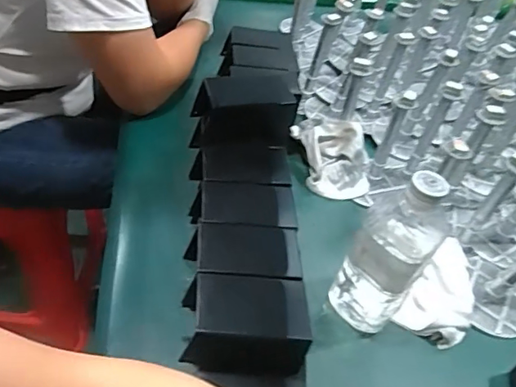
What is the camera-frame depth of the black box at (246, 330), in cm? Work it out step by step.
Edge pixels: (186, 346), (310, 345)
Physical size across the line of sight ≈ 10.5 cm
Size in the image = sqrt((310 - 186)^2 + (346 - 345)^2) = 124 px
Focal length ≈ 500 px
Depth = focal length * physical size / size in the image = 500 * 10.5 / 124 = 42.3 cm
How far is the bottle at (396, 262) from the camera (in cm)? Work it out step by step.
Edge pixels: (441, 175), (343, 319)
Physical size across the line of sight ≈ 16.7 cm
Size in the image = sqrt((441 - 343)^2 + (319 - 175)^2) = 174 px
Depth = focal length * physical size / size in the image = 500 * 16.7 / 174 = 48.0 cm
